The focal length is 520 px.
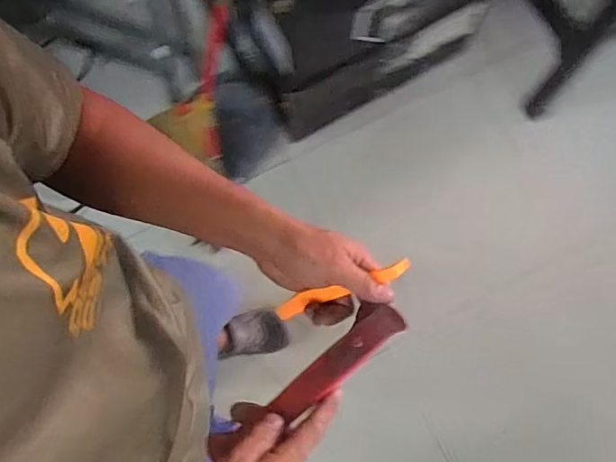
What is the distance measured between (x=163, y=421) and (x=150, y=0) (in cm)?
153.3

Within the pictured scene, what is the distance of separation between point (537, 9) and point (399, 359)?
1.00m

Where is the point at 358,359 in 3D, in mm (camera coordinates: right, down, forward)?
(42, 108, 432)

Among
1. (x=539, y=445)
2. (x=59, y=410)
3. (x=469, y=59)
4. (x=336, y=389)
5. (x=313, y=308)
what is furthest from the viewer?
(x=469, y=59)

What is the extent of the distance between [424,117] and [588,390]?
84.8 cm

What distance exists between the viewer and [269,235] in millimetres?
444

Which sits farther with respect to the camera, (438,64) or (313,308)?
(438,64)

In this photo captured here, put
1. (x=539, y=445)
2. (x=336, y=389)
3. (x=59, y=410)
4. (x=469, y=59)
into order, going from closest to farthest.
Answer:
1. (x=59, y=410)
2. (x=336, y=389)
3. (x=539, y=445)
4. (x=469, y=59)

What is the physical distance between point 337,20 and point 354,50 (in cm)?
13.9

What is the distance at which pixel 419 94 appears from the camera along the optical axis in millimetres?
1582

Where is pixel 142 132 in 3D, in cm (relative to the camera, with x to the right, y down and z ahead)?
(-14.7, -8.7, 45.6)

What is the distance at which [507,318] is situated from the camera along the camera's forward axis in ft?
4.59

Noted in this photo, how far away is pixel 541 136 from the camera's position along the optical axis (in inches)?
60.98

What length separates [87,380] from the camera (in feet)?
1.15

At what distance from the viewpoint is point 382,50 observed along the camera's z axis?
1.30 metres

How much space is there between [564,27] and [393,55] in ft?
1.48

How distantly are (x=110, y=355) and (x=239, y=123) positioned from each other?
1246 mm

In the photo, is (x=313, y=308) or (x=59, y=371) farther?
(x=313, y=308)

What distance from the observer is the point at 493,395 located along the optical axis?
139.1 centimetres

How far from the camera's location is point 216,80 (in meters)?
1.58

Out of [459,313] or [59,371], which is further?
[459,313]

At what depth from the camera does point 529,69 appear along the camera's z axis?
1.47m

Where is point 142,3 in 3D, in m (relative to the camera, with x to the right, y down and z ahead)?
(-0.523, -0.721, 1.636)
